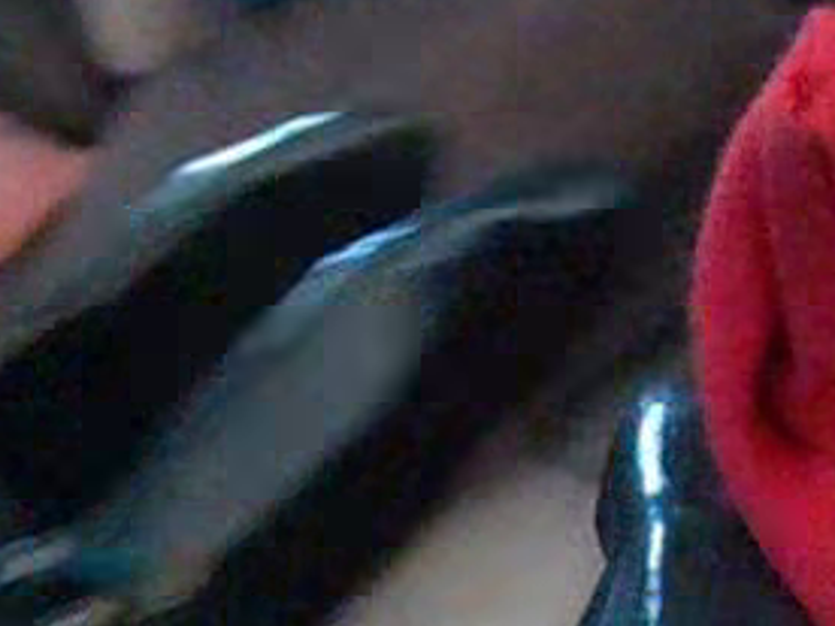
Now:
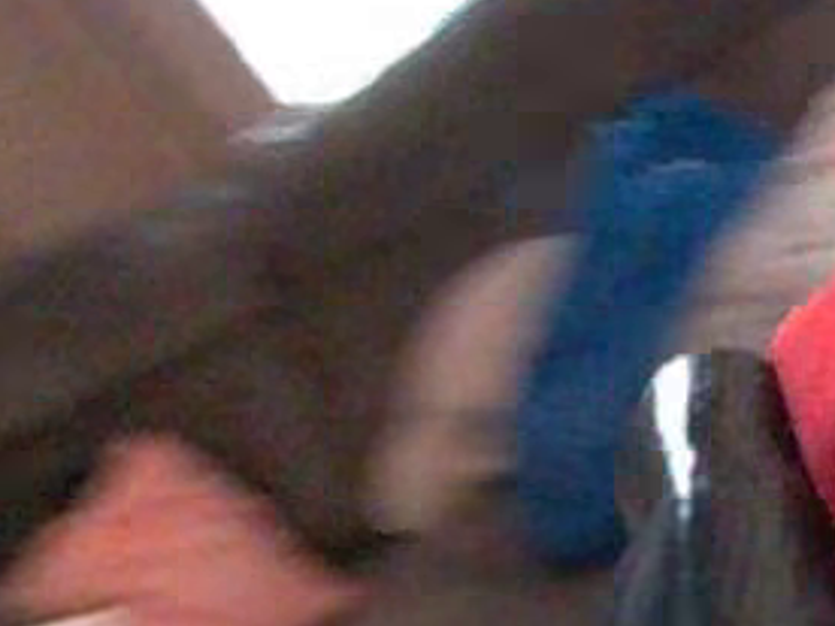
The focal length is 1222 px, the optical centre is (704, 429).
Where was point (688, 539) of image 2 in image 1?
on the gripper
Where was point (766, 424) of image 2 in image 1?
on the gripper
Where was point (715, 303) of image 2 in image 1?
out of view
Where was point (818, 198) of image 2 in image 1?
out of view
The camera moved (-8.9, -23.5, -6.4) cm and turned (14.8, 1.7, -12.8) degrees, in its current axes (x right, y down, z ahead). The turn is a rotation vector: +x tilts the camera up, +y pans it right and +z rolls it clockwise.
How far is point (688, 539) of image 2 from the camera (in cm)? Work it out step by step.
Match in image 1: it moves with the camera, so can't triangulate
Depth by eye ≈ 6.5 cm
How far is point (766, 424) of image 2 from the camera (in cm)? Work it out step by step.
Match in image 1: it moves with the camera, so can't triangulate
Depth by eye ≈ 7.4 cm
